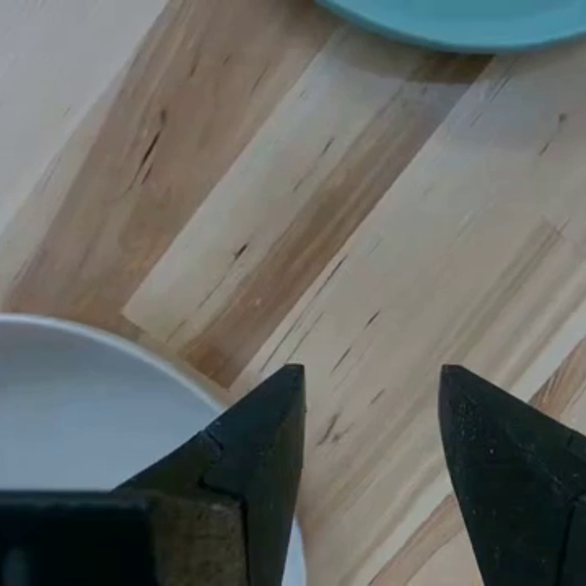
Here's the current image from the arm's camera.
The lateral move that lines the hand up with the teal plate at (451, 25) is 0.026 m right.
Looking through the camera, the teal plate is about 0.158 m away.
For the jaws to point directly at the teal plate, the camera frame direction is up.
